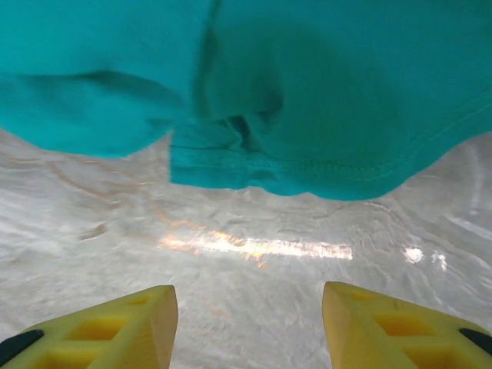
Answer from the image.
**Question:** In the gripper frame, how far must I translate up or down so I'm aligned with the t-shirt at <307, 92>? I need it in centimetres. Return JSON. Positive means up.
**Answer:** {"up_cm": 5.3}

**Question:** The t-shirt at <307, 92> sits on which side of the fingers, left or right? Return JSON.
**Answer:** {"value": "right"}

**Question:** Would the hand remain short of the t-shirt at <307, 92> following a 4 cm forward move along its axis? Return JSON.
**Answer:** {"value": true}

